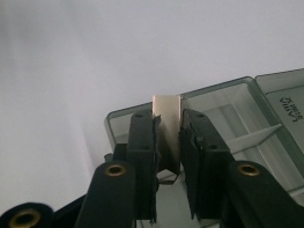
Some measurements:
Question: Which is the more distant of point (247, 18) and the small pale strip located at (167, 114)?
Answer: Point (247, 18)

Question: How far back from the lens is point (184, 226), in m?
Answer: 0.193 m

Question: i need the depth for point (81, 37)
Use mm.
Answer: 272 mm

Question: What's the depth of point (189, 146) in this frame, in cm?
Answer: 8.4 cm

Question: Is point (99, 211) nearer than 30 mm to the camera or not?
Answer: No

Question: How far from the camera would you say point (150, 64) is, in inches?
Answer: 10.5 in

